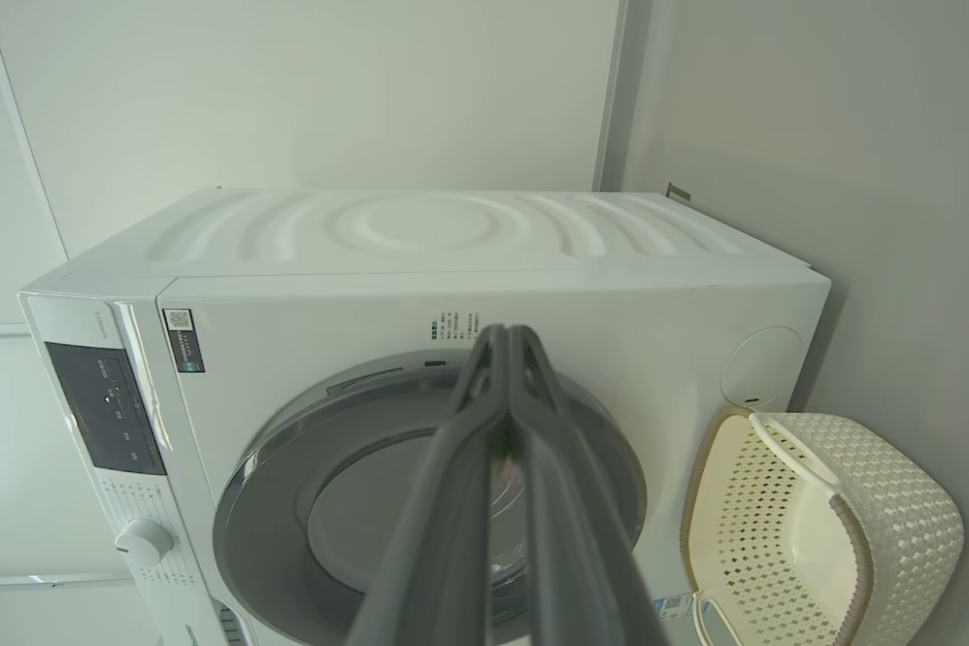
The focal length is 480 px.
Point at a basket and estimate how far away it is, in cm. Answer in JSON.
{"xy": [821, 530], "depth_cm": 52.4}
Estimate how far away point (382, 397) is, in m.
0.41
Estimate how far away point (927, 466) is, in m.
0.41
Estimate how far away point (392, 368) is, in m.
0.44
